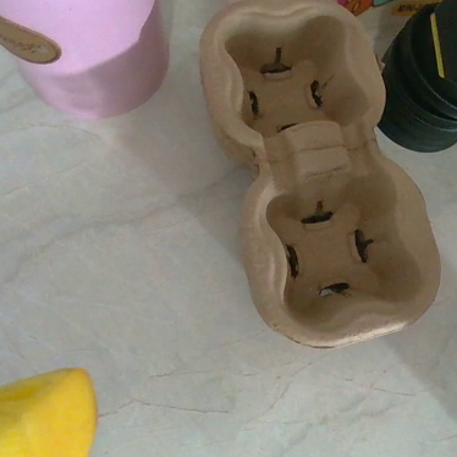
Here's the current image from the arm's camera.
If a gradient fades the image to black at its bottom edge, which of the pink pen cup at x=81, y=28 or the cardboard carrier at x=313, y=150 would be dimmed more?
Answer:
the cardboard carrier
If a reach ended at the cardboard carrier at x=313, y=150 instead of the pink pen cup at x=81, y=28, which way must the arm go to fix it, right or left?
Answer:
left
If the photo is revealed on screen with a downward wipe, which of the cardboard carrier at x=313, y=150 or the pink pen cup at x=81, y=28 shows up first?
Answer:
the pink pen cup
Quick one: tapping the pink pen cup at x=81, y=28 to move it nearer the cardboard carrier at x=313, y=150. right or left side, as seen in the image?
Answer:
left
